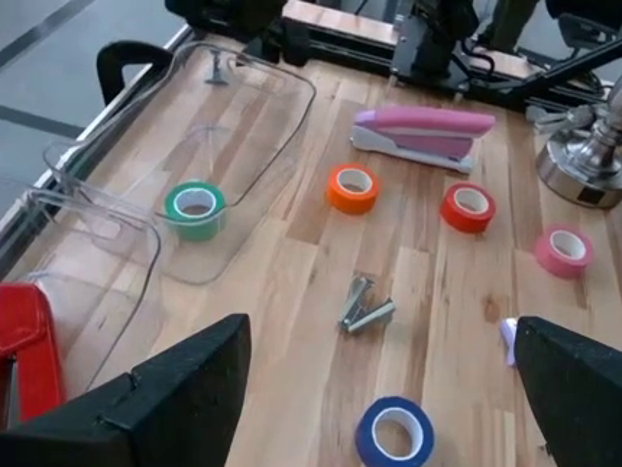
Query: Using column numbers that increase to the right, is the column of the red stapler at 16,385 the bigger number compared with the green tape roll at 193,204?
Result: no
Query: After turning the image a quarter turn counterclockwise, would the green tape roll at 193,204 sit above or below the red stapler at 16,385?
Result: above
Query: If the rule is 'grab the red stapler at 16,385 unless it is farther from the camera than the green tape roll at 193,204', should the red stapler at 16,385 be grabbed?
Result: yes
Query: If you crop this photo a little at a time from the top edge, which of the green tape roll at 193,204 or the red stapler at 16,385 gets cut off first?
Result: the green tape roll
